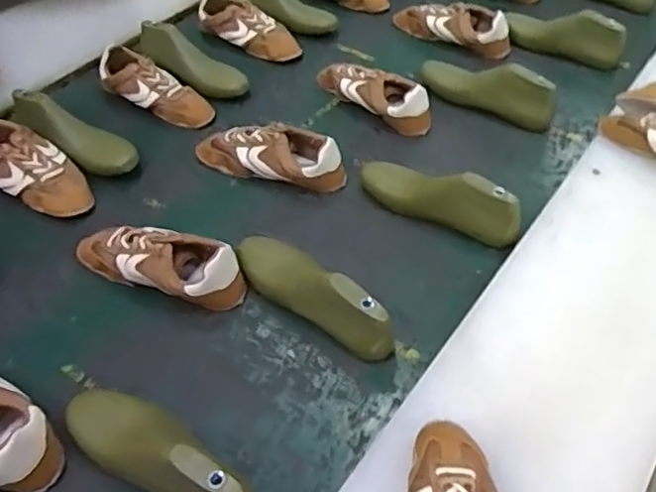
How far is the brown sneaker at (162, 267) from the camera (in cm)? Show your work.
Edge pixels: (80, 240), (247, 288)
Physical size across the view: about 23.1 cm
Apparent size = sqrt((247 - 80)^2 + (288 - 240)^2) = 174 px
Focal length: about 620 px
Depth = focal length * physical size / apparent size = 620 * 23.1 / 174 = 82.3 cm
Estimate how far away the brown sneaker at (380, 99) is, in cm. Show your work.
Edge pixels: (323, 68), (430, 129)
Physical size across the view: about 21.6 cm
Apparent size = sqrt((430 - 323)^2 + (129 - 68)^2) = 123 px
Depth = focal length * physical size / apparent size = 620 * 21.6 / 123 = 108.9 cm
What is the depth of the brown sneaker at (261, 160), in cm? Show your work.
Edge pixels: (195, 147), (347, 175)
Physical size across the view: about 24.4 cm
Apparent size = sqrt((347 - 195)^2 + (175 - 147)^2) = 155 px
Depth = focal length * physical size / apparent size = 620 * 24.4 / 155 = 97.6 cm
